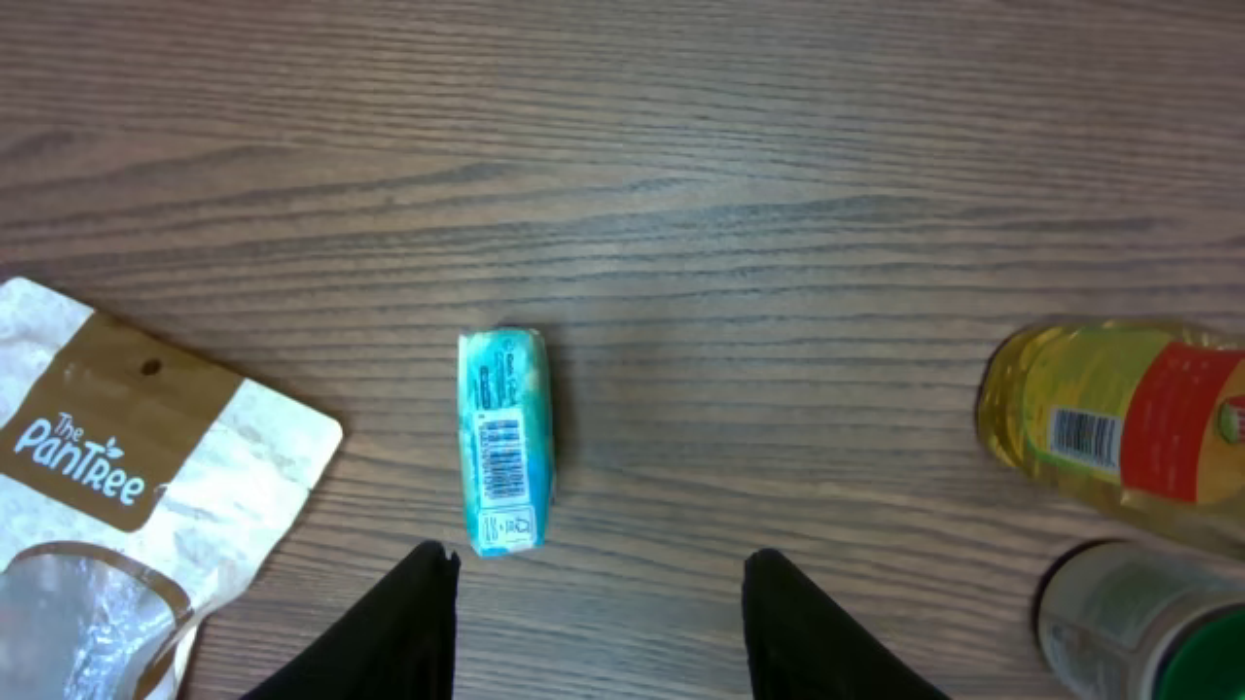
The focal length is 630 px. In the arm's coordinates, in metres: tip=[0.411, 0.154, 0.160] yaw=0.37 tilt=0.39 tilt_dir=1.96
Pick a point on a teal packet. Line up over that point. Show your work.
Teal packet: at (502, 362)
Where the gripper would land: (622, 414)
Error right in the picture ≈ -0.040 m
Error up in the picture ≈ 0.025 m
Picture right, in the arm's axes = (cos(yaw), sin(yaw)) = (cos(0.37), sin(0.37)) = (0.932, 0.362)
Picture up, in the arm's axes = (-sin(yaw), cos(yaw)) = (-0.362, 0.932)
Move = error right × picture right + error up × picture up = -0.040 × (0.932, 0.362) + 0.025 × (-0.362, 0.932) = (-0.046, 0.009) m
Goal = tip + move = (0.411, 0.154) + (-0.046, 0.009) = (0.365, 0.163) m
Distance to move = √((-0.046)² + 0.009²) = 0.047 m
Already lined up (within 0.02 m)? 0.047 ≥ 0.02, so no
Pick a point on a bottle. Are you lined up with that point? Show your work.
Bottle: at (1113, 395)
Where the gripper would land: (622, 414)
Error right in the picture ≈ 0.148 m
Error up in the picture ≈ 0.017 m
Picture right, in the arm's axes = (cos(yaw), sin(yaw)) = (cos(0.37), sin(0.37)) = (0.932, 0.362)
Picture up, in the arm's axes = (-sin(yaw), cos(yaw)) = (-0.362, 0.932)
Move = error right × picture right + error up × picture up = 0.148 × (0.932, 0.362) + 0.017 × (-0.362, 0.932) = (0.132, 0.069) m
Goal = tip + move = (0.411, 0.154) + (0.132, 0.069) = (0.543, 0.223) m
Distance to move = √(0.132² + 0.069²) = 0.149 m
Lined up (within 0.02 m)? 0.149 ≥ 0.02, so no
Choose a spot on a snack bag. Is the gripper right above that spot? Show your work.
Snack bag: at (166, 457)
Where the gripper would land: (622, 414)
Error right in the picture ≈ -0.171 m
Error up in the picture ≈ -0.013 m
Picture right, in the arm's axes = (cos(yaw), sin(yaw)) = (cos(0.37), sin(0.37)) = (0.932, 0.362)
Picture up, in the arm's axes = (-sin(yaw), cos(yaw)) = (-0.362, 0.932)
Move = error right × picture right + error up × picture up = -0.171 × (0.932, 0.362) + (-0.013) × (-0.362, 0.932) = (-0.155, -0.074) m
Goal = tip + move = (0.411, 0.154) + (-0.155, -0.074) = (0.256, 0.080) m
Distance to move = √((-0.155)² + (-0.074)²) = 0.172 m
Lined up (within 0.02 m)? 0.172 ≥ 0.02, so no
